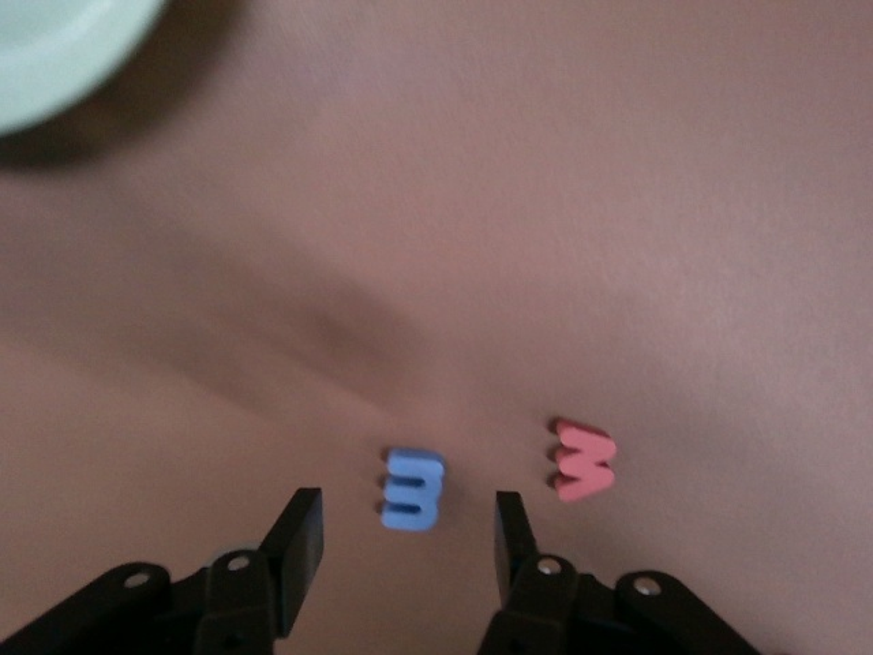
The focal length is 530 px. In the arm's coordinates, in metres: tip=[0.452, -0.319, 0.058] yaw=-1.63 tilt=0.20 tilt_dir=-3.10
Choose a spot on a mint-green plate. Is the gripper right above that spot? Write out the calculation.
Mint-green plate: pixel (62, 47)
Going straight down, the gripper lands at: (413, 433)
Offset right in the picture: about -0.111 m
Offset up in the picture: about 0.151 m
Picture right, in the arm's axes = (cos(yaw), sin(yaw)) = (cos(-1.63), sin(-1.63)) = (-0.059, -0.998)
Picture up, in the arm's axes = (-sin(yaw), cos(yaw)) = (0.998, -0.059)
Move = offset right * picture right + offset up * picture up = -0.111 * (-0.059, -0.998) + 0.151 * (0.998, -0.059) = (0.157, 0.102) m
New position = tip + move = (0.452, -0.319) + (0.157, 0.102) = (0.609, -0.217) m
Distance to move = sqrt(0.157^2 + 0.102^2) = 0.187 m
Lined up (within 0.02 m)? 0.187 >= 0.02, so no
